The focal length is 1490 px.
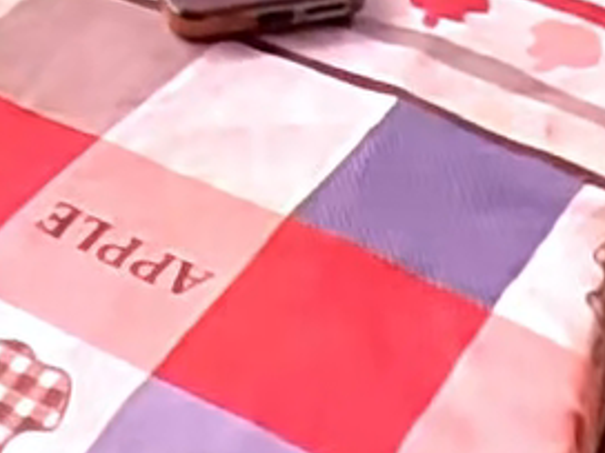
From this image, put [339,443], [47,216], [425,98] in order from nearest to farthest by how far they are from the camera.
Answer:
1. [339,443]
2. [47,216]
3. [425,98]

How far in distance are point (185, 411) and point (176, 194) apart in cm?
9.0

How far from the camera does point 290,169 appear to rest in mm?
506

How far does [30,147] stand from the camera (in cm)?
50.2

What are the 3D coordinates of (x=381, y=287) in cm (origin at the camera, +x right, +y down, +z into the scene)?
(2.5, 1.9, 46.6)

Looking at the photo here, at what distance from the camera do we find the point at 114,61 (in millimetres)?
544

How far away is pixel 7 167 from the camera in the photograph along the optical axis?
492 mm

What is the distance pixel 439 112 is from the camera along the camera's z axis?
1.744 feet

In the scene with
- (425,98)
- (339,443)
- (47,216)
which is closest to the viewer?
(339,443)

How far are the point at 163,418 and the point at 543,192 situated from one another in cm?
16.0

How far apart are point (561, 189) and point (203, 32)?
0.144 meters

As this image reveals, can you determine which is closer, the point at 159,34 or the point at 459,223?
the point at 459,223

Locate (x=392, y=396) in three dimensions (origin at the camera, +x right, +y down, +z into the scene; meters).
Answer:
(0.026, 0.049, 0.437)

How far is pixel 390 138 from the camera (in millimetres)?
516

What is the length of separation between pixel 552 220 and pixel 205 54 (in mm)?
142

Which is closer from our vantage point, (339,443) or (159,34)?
(339,443)

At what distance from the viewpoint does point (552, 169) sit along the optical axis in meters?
0.513

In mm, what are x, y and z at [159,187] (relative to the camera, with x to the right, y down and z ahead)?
(-47, -13, 493)

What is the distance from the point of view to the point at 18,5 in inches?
21.99

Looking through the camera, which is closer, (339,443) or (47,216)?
(339,443)

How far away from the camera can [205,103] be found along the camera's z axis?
52.6cm

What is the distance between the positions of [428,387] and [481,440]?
24 mm

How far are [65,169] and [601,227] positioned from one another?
0.586 feet
